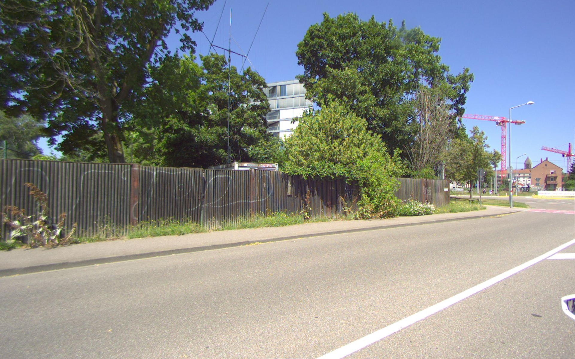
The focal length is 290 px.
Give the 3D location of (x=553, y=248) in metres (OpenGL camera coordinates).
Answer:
(6.55, -1.59, -7.32)

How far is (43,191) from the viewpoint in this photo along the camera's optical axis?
747cm

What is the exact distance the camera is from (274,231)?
949 cm

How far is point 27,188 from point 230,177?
5397 millimetres

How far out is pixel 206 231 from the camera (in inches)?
361

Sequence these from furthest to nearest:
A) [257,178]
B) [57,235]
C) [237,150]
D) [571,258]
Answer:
[237,150], [257,178], [57,235], [571,258]

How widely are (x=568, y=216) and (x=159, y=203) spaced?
1982cm

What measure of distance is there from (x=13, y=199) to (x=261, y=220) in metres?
6.92

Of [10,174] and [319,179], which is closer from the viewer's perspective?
[10,174]

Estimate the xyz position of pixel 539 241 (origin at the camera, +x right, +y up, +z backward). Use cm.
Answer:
(702, -162, -829)

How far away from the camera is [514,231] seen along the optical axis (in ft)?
34.0

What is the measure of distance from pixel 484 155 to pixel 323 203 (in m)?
32.0

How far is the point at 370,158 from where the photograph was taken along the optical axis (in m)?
17.9

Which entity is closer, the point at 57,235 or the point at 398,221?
the point at 57,235

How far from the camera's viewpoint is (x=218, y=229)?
30.9ft

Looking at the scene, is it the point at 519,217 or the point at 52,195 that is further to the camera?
the point at 519,217

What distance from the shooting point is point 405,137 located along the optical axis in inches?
887

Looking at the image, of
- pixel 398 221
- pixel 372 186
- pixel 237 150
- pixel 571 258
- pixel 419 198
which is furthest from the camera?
pixel 237 150

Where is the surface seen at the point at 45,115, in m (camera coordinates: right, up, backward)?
(-11.22, 2.90, -13.53)

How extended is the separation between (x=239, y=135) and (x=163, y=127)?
7702 mm

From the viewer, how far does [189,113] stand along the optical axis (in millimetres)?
27504

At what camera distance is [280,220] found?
11019mm

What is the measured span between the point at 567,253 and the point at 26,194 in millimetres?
12825
